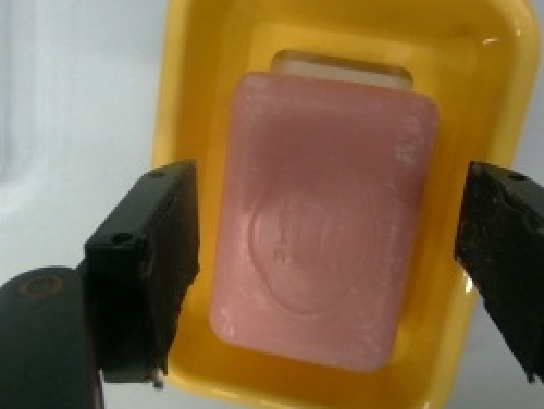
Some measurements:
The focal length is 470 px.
the pink soap bar @ <331, 138> broader than 0.1 metres
Answer: no
How far is the yellow dish @ <418, 14> from the pink soap bar @ <331, 138>, in metres?
Answer: 0.045
distance from camera to the yellow dish @ <418, 14>, in metres?
Answer: 0.125
